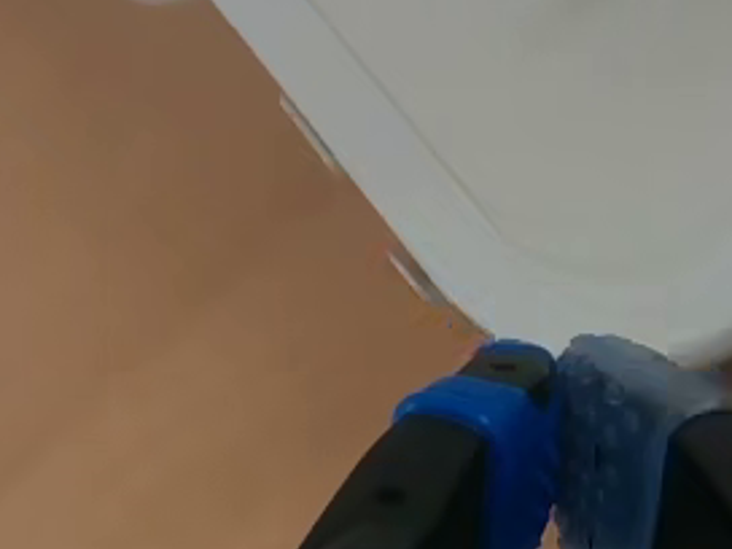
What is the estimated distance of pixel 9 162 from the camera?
0.639 meters

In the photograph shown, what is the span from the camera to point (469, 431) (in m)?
0.104

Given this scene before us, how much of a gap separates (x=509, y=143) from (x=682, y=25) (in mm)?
51

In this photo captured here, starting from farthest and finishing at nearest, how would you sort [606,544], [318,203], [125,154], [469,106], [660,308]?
[125,154]
[318,203]
[469,106]
[660,308]
[606,544]

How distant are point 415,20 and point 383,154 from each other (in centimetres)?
3.8

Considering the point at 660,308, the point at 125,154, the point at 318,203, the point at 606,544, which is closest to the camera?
the point at 606,544

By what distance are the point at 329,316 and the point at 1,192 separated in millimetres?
226

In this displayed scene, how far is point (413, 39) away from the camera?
0.283 metres

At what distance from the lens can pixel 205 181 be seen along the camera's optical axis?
0.587 m

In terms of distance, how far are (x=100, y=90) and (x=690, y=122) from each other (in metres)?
0.443

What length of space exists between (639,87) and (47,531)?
0.439 metres

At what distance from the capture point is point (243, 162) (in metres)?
0.581

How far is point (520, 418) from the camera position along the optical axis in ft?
0.369

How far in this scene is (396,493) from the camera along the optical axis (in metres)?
0.094

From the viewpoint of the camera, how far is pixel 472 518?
101 mm

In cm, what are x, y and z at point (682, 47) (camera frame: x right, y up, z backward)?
(7.7, 5.5, -25.6)

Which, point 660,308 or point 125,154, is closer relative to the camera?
point 660,308

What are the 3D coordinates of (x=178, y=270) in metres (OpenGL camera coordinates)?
(-0.099, 0.001, -0.581)

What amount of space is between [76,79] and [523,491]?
1.850 ft

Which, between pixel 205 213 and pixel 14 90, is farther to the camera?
pixel 14 90

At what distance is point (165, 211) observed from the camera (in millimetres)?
593

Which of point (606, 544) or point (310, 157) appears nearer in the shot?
point (606, 544)

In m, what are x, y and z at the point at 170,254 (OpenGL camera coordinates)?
(-0.104, 0.010, -0.585)
